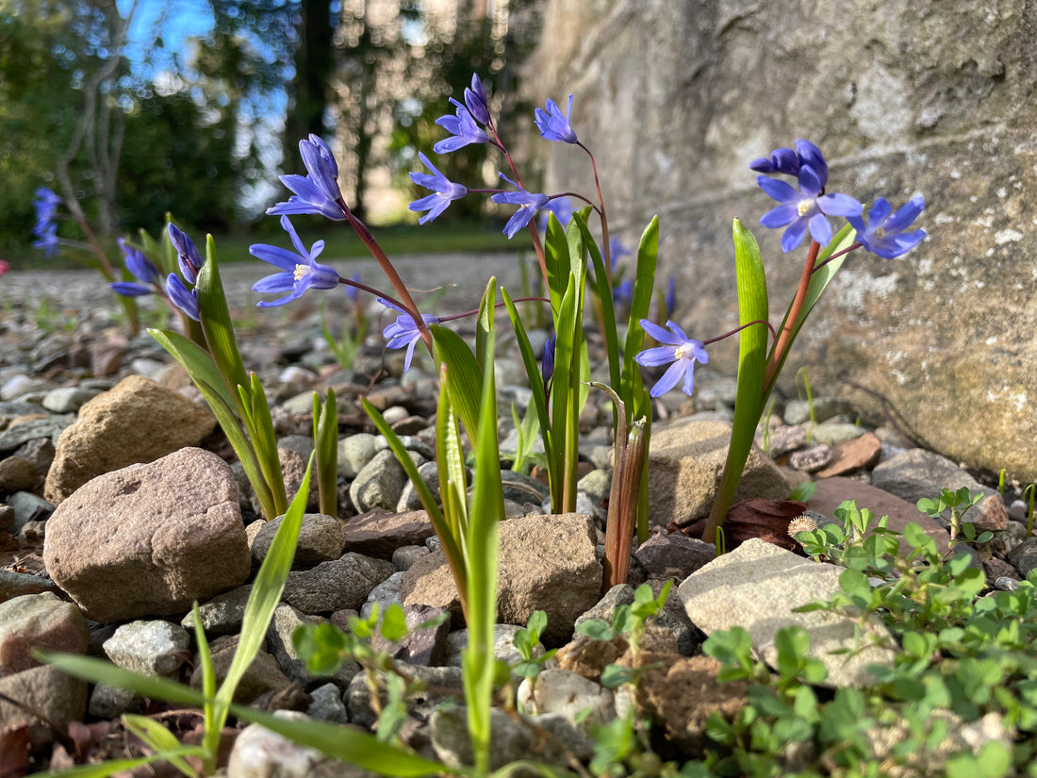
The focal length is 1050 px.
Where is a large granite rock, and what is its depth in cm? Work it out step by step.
Pixel: (149, 537)
Edges: (48, 572), (238, 508)
Size in pixels = √((238 - 48)² + (572 - 508)²) = 200 px
Real size ≈ 6.9 cm
Distance = focal length × real size / size in pixels = 1050 × 6.9 / 200 = 36.2 cm
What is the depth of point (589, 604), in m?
0.367
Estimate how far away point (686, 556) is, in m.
0.394
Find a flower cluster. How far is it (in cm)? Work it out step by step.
Pixel: (826, 206)
Edges: (748, 166), (916, 242)
Size in pixels = √((916 - 748)² + (242 - 166)²) = 184 px
Real size ≈ 5.7 cm
Distance = focal length × real size / size in pixels = 1050 × 5.7 / 184 = 32.5 cm
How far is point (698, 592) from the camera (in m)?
0.349
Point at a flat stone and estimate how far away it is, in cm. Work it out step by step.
Pixel: (773, 604)
Edges: (698, 571), (891, 662)
Size in pixels = √((891 - 698)² + (662 - 571)²) = 213 px
Real size ≈ 7.0 cm
Distance = focal length × real size / size in pixels = 1050 × 7.0 / 213 = 34.5 cm
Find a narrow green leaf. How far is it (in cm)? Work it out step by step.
Pixel: (747, 369)
Edges: (709, 533), (740, 222)
Size in pixels = √((740 - 709)² + (533 - 222)²) = 313 px
Real size ≈ 11.3 cm
Distance = focal length × real size / size in pixels = 1050 × 11.3 / 313 = 37.9 cm
